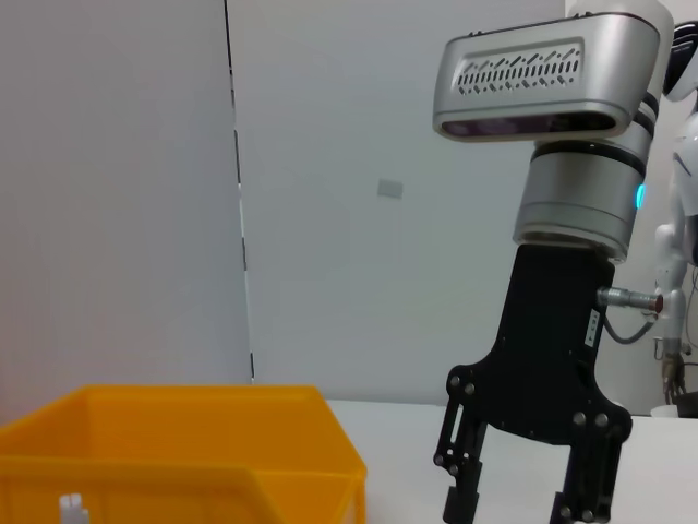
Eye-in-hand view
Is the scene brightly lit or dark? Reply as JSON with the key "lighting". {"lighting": "brightly lit"}
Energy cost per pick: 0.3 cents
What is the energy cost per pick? 0.3 cents
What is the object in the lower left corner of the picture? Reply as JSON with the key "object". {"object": "orange plastic bin"}
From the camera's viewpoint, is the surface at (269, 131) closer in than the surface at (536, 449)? No
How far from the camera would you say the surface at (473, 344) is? 78.7 centimeters from the camera.
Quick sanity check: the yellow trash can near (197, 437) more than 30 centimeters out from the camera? Yes
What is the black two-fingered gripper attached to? a silver robot arm
